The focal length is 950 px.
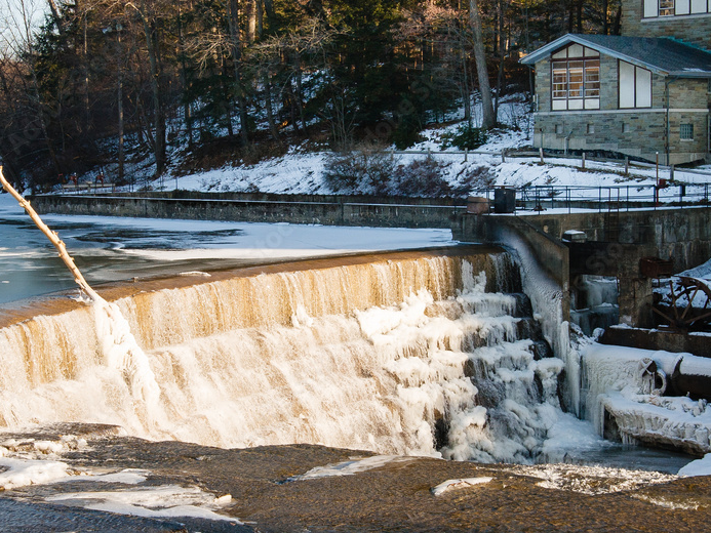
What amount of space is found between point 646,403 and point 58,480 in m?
13.1

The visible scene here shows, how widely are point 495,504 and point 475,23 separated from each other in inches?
1300

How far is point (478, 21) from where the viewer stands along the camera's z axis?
39824 millimetres

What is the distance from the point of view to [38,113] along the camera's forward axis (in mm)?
52227

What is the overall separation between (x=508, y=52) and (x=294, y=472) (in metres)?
42.7

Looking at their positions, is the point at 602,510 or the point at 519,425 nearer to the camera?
the point at 602,510

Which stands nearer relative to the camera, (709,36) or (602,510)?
(602,510)

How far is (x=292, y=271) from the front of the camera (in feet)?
55.6

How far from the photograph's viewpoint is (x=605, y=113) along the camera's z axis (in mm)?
34390

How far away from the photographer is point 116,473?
30.3ft

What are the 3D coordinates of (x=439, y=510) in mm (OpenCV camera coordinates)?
(809, 2355, 9109)

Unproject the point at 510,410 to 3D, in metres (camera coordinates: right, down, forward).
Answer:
(3.02, 2.81, 18.49)

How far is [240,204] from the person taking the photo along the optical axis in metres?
33.0

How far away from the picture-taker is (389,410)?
1678 centimetres

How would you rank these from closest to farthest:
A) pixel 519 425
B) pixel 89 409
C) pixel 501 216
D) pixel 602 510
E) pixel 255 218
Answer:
pixel 602 510
pixel 89 409
pixel 519 425
pixel 501 216
pixel 255 218

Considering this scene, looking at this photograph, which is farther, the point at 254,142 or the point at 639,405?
the point at 254,142

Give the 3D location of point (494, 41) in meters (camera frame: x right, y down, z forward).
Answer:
(7.30, -11.89, 50.02)

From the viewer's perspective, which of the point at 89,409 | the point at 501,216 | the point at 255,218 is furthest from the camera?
the point at 255,218

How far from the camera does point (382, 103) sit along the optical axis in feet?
146

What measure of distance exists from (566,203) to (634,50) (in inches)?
435

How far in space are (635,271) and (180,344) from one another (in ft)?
35.7

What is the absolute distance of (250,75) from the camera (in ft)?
154

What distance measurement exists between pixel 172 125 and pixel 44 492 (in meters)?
52.3
